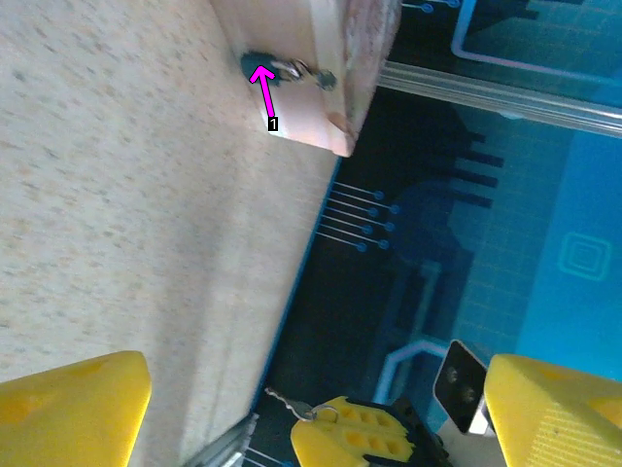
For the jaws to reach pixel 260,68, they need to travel 1.6 in left, 2.2 in up and 8.8 in forward.
